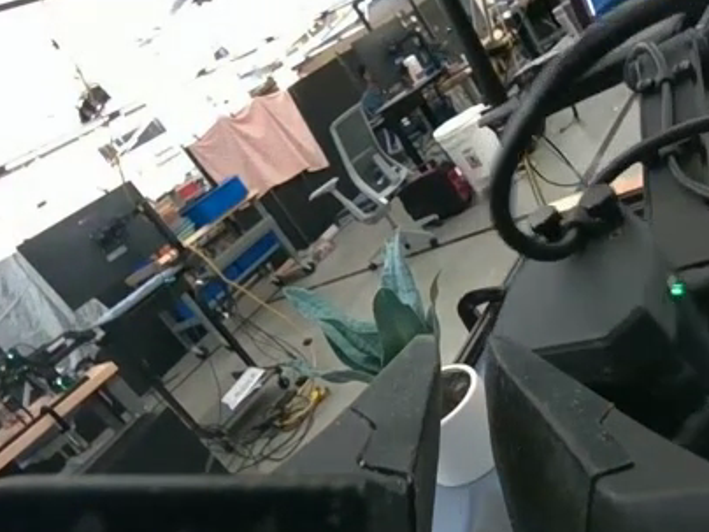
Between the point at <86, 120> and the point at <39, 457>, the object deeper in the scene is the point at <86, 120>.
In terms of distance to the camera, between the point at <18, 439> and the point at <425, 250> the larger belongs to the point at <425, 250>.
The point at <83, 445> sits 2.7 meters from the camera.
The point at <137, 37> is at a depth of 5.1 meters.
A straight line from the point at <137, 37> to the point at <425, 250> would be 3.2 meters long.
